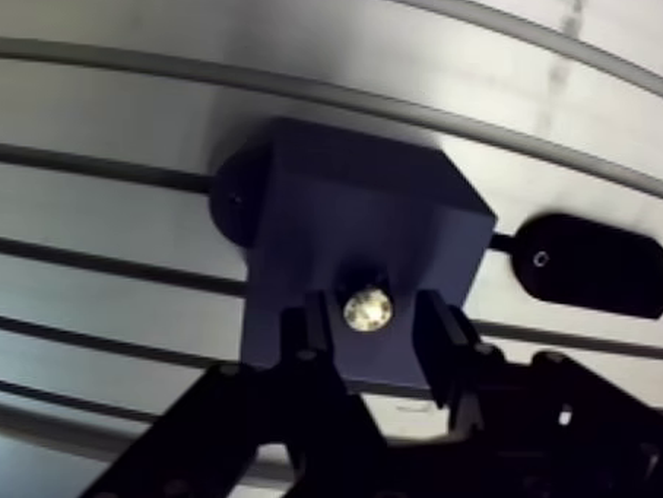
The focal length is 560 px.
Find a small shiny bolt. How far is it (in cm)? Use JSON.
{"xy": [367, 313], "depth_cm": 17.9}
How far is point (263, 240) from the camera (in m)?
0.18
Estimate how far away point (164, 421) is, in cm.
11.1
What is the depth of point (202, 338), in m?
0.28
